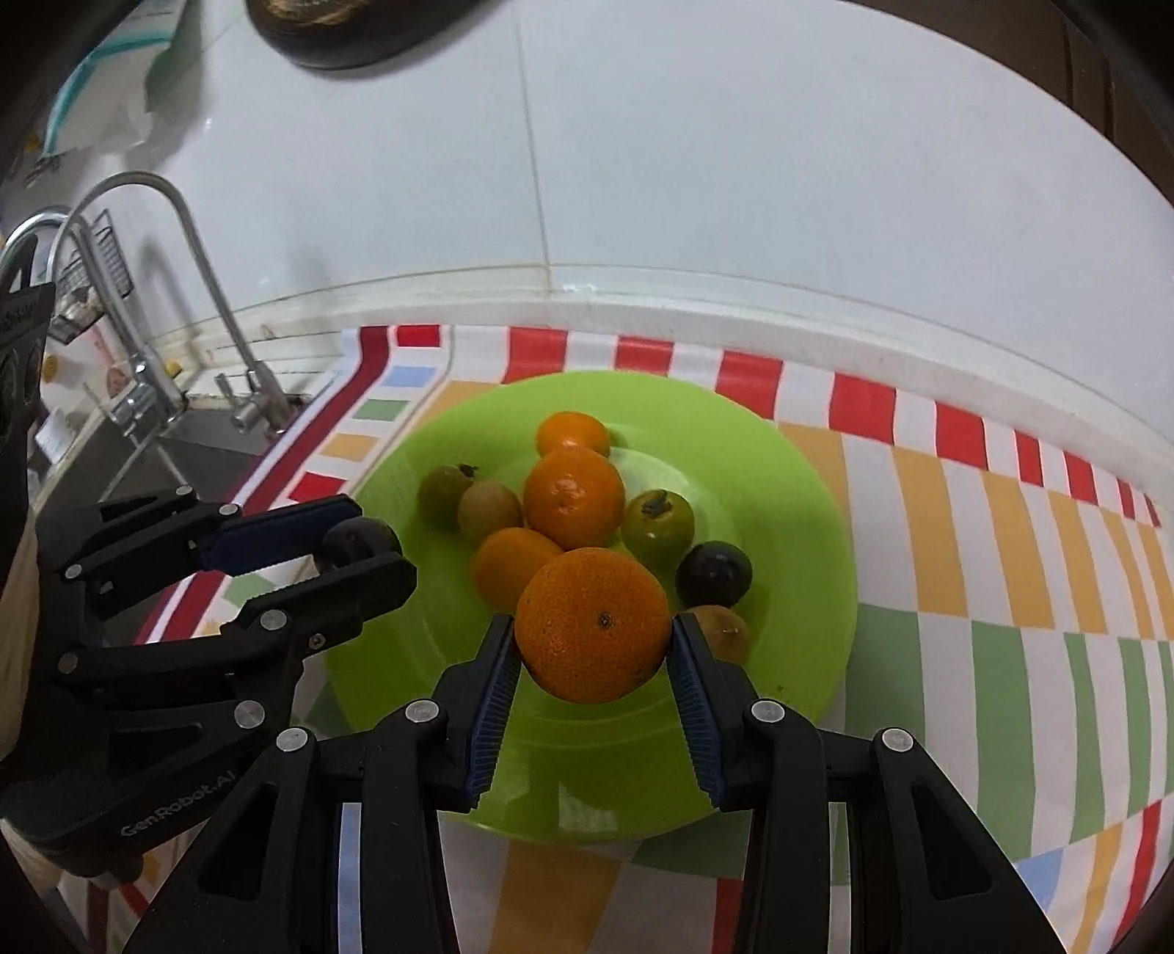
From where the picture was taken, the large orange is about 102 mm away.
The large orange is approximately 39 mm in width.
